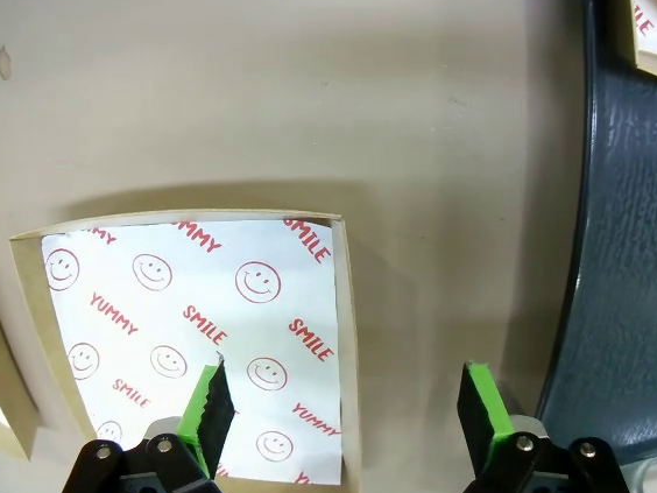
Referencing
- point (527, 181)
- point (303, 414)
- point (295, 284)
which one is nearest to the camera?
point (527, 181)

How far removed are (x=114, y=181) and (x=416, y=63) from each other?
122mm

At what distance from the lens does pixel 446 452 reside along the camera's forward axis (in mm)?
187

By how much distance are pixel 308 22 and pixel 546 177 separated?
0.325ft

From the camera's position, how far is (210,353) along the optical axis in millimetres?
175

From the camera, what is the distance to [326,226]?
14.8cm

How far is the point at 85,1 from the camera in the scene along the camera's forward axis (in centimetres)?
12.8

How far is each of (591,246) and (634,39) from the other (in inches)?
3.14

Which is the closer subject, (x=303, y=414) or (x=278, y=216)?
(x=278, y=216)

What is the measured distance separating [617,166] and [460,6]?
79mm

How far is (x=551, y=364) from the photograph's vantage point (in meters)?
0.155

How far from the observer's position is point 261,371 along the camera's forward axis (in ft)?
0.582

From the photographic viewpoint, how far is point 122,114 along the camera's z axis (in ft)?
0.471

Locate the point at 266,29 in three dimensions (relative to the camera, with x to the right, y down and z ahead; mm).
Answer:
(-21, -73, 129)

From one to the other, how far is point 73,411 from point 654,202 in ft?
0.871

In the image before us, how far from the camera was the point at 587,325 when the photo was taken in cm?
14.8

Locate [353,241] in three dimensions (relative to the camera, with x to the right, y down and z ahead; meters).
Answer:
(0.009, -0.002, 0.153)

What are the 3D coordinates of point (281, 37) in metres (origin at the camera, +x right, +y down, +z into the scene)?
(-0.016, -0.070, 0.130)

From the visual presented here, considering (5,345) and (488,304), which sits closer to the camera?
(488,304)

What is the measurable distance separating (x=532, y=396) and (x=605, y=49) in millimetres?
149

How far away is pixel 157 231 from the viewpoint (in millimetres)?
151

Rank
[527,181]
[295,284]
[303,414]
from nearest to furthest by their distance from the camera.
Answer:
1. [527,181]
2. [295,284]
3. [303,414]
